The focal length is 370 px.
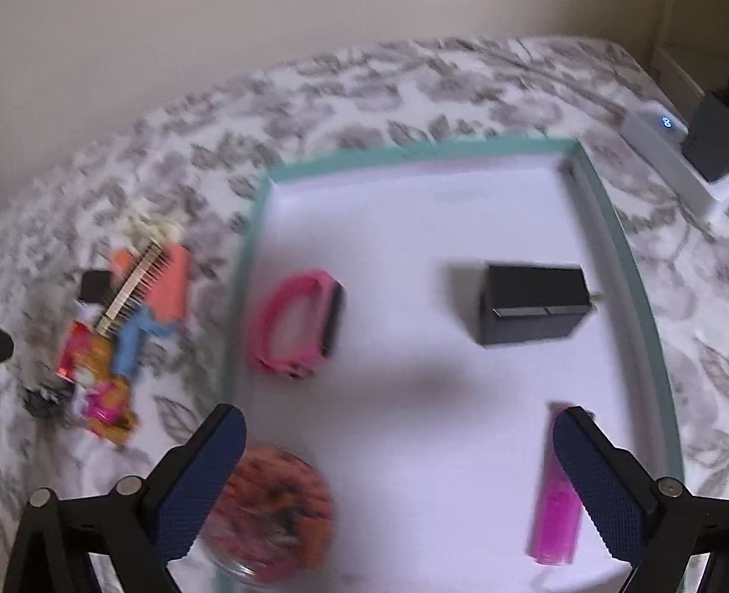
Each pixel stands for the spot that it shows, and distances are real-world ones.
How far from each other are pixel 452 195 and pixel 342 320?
11.5cm

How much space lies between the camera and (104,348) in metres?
0.209

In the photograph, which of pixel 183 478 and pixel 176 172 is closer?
pixel 183 478

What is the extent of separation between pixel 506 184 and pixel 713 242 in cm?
17.4

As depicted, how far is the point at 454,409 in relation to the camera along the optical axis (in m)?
0.182

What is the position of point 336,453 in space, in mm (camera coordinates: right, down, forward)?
(-16, 83, 185)

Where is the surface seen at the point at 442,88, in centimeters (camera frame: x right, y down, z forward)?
(7.2, -20.2, 31.4)

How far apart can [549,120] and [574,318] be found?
20.8 centimetres

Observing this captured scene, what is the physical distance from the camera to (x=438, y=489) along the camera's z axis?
165 mm

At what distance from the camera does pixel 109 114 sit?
1.524 ft

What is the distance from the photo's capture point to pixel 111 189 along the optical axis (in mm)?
378

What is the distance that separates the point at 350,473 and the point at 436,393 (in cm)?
6.3

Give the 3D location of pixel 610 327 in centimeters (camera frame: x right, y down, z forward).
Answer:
(14.1, 1.8, 18.0)

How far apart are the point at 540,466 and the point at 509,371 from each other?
0.177 ft

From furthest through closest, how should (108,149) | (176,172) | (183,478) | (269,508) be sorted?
(108,149) > (176,172) > (269,508) > (183,478)

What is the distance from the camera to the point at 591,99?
0.898 ft

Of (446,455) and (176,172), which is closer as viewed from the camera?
(446,455)

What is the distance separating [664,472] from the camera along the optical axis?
0.126 m

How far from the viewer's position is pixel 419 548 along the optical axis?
0.502 ft

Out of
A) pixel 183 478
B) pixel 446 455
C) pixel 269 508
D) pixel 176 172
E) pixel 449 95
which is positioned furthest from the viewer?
pixel 176 172

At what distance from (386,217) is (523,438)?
16.4 centimetres

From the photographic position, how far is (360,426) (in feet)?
0.622

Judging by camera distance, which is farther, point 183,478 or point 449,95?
point 449,95
